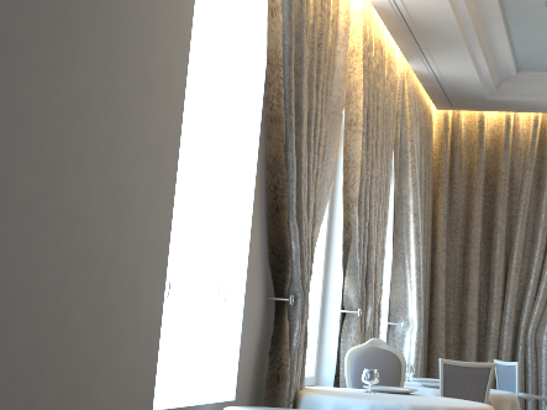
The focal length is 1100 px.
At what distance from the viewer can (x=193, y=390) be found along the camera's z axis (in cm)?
710

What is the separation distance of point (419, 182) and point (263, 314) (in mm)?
4643

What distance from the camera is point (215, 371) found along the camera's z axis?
7.08 meters

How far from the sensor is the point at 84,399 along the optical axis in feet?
16.2

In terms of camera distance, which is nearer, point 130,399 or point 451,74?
point 130,399

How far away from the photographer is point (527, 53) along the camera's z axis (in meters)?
11.4

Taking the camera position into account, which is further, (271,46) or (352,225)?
(352,225)

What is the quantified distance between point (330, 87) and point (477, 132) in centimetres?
531

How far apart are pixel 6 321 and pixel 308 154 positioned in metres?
3.78

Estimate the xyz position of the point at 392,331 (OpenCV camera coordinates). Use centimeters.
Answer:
(131, 140, 1212)

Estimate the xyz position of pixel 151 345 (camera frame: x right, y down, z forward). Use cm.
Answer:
(-62, 71, 564)

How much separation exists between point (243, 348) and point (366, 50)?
3.52m

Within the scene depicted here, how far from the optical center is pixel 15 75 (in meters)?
4.20

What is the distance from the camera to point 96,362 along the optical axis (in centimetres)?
504

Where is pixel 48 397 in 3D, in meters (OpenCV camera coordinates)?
(-0.93, 0.80, 4.62)

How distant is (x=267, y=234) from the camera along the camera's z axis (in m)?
7.50

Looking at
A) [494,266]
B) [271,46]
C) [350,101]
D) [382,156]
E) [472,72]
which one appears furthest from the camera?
[494,266]

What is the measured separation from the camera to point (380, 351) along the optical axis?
351 inches

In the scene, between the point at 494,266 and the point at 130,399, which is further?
the point at 494,266

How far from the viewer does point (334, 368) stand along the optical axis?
975 centimetres

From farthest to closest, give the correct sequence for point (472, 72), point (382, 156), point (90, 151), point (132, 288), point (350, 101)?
1. point (472, 72)
2. point (382, 156)
3. point (350, 101)
4. point (132, 288)
5. point (90, 151)

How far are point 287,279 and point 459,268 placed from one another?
6141 millimetres

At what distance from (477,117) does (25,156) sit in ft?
31.7
